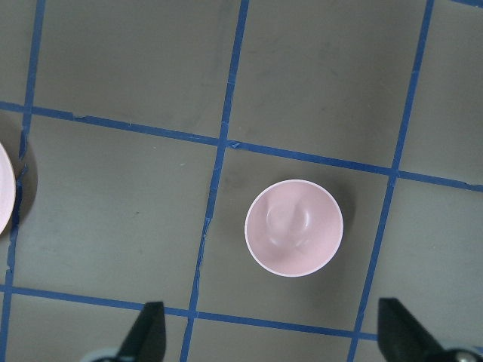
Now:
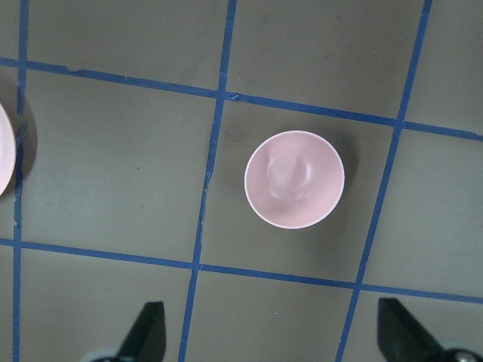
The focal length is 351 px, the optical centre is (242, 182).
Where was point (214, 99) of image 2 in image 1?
[216, 147]
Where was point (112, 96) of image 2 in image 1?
[115, 142]
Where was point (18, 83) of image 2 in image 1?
[22, 127]
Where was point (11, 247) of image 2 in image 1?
[2, 293]
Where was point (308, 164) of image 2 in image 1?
[307, 212]
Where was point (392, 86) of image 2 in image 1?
[387, 137]
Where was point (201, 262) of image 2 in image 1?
[197, 310]
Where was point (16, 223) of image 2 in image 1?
[8, 267]
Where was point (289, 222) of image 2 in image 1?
[288, 270]
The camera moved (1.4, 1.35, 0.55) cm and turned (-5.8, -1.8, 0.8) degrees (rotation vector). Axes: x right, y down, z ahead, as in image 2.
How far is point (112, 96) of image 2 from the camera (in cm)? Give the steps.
Same point in image 1: (115, 142)
Lens distortion: small
Corrected for the turn = (115, 142) rotated by (5.8, 1.8, -0.8) degrees = (125, 108)
Disparity in x = 125 - 112 = 13 px
Pixels from centre = 125 - 242 = -117 px
Depth = (focal length * move right - pixels from centre * move ahead) / disparity = (351 * 1.4 - (-117) * 0.55) / 13 = (491.4 - (-64.35)) / 13 = 555.75 / 13 = 42.8 cm
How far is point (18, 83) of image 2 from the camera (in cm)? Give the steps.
Same point in image 1: (22, 127)
Lens distortion: small
Corrected for the turn = (22, 127) rotated by (5.8, 1.8, -0.8) degrees = (32, 94)
Disparity in x = 32 - 18 = 14 px
Pixels from centre = 32 - 242 = -210 px
Depth = (focal length * move right - pixels from centre * move ahead) / disparity = (351 * 1.4 - (-210) * 0.55) / 14 = (491.4 - (-115.5)) / 14 = 606.9 / 14 = 43.4 cm
